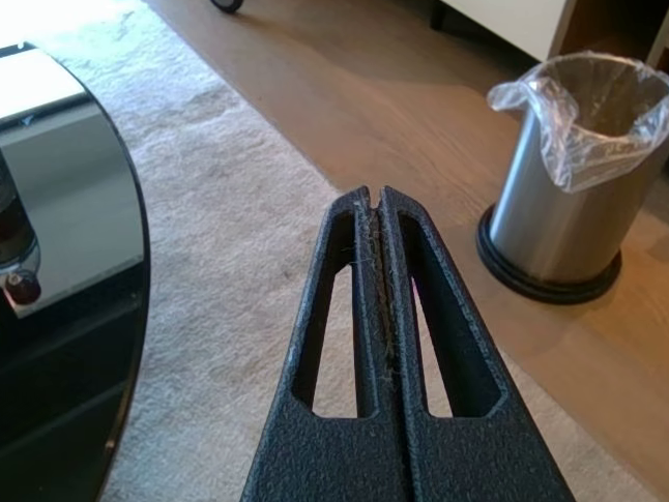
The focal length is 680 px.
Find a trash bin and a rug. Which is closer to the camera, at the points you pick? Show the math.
Trash bin: at (608, 111), depth ≈ 97.7 cm
Rug: at (239, 197), depth ≈ 117.6 cm
Depths: 97.7 < 117.6
Closer to the camera: trash bin
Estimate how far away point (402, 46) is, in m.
1.55
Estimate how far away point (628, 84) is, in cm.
94.2
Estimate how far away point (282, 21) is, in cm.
160.4
